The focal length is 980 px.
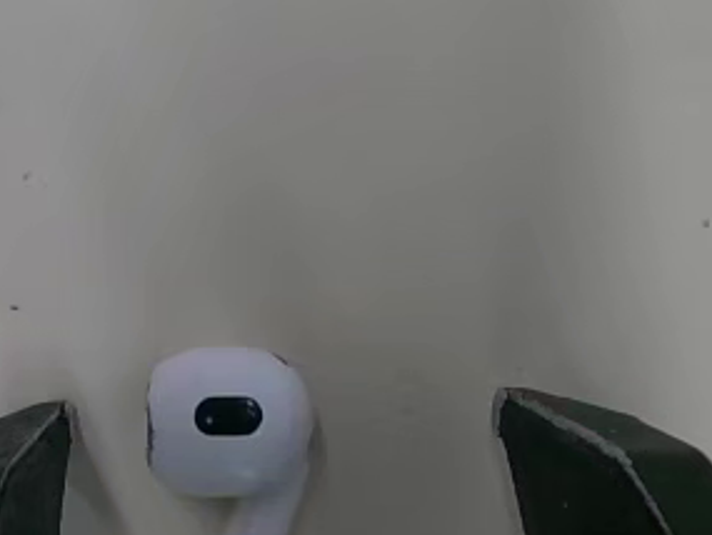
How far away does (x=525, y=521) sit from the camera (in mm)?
103

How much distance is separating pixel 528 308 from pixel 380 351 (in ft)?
0.058

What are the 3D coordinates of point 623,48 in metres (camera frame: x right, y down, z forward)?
(0.029, -0.024, 0.114)

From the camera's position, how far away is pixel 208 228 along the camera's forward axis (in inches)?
4.13

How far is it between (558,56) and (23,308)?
2.55 inches

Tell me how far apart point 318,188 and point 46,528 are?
46mm

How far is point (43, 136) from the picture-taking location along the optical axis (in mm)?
100

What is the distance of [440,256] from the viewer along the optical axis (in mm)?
111

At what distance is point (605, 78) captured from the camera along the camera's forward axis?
0.374 feet

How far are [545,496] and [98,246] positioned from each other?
0.052m

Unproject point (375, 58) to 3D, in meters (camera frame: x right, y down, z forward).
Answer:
(0.002, -0.022, 0.108)

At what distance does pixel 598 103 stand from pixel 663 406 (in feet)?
0.116

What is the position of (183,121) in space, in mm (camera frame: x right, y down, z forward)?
(-19, -16, 103)

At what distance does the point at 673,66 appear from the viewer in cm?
11.6

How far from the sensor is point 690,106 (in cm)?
11.6

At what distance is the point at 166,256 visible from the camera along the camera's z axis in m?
0.104

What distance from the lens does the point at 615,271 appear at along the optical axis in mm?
116
